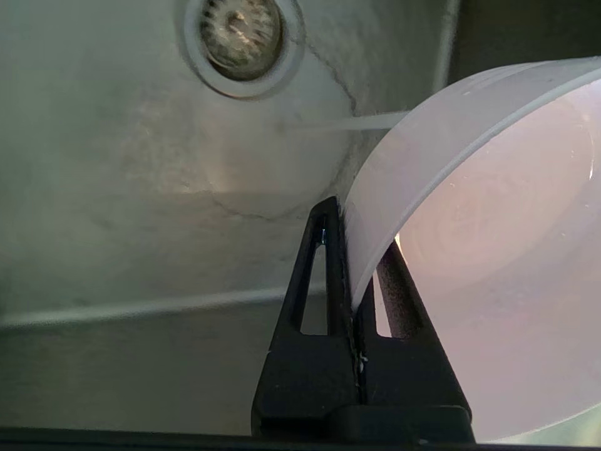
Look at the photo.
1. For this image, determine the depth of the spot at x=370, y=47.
44.5 centimeters
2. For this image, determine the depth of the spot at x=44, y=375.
32.9 centimeters
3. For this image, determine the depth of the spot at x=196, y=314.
42.7 centimeters
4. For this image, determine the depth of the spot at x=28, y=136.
33.0 centimeters
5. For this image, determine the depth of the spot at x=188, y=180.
39.9 centimeters
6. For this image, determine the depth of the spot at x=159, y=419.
31.4 centimeters
